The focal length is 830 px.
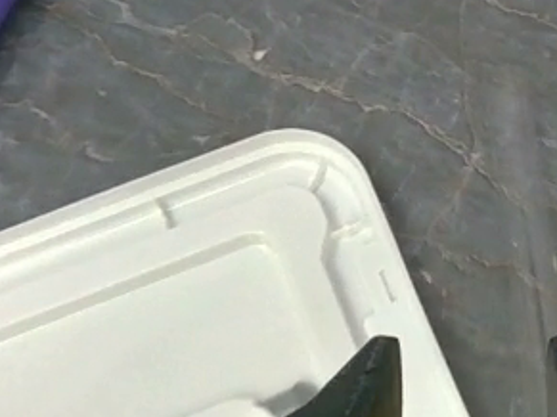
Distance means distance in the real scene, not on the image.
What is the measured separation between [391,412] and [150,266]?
21.5 cm

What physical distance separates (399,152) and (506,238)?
0.187ft

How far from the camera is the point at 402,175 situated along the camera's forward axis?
33.3cm

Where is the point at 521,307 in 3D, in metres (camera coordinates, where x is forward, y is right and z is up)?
(0.302, 0.091, -0.037)

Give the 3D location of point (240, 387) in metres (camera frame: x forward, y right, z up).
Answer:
(0.311, -0.013, -0.066)

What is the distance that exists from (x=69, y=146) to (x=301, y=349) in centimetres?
13.2

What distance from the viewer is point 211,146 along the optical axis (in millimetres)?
356

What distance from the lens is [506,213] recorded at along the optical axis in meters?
0.317

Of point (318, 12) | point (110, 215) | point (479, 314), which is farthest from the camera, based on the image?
point (318, 12)

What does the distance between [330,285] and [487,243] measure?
0.206 ft

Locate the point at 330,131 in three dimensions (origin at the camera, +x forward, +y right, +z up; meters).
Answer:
(0.348, 0.023, 0.032)

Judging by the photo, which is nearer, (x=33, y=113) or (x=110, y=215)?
(x=110, y=215)

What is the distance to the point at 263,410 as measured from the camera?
304mm

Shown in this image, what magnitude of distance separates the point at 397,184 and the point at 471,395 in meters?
0.090

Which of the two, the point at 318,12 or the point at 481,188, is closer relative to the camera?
the point at 481,188

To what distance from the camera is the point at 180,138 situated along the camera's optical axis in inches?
14.20

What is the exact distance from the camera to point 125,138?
366mm

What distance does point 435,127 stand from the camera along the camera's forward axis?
338 mm

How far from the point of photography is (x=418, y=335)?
0.293 meters

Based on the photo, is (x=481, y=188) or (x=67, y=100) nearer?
(x=481, y=188)

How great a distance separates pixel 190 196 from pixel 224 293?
1.57 inches

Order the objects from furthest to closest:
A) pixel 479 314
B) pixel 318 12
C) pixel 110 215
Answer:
pixel 318 12, pixel 110 215, pixel 479 314

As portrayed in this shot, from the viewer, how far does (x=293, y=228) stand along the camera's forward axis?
325 mm
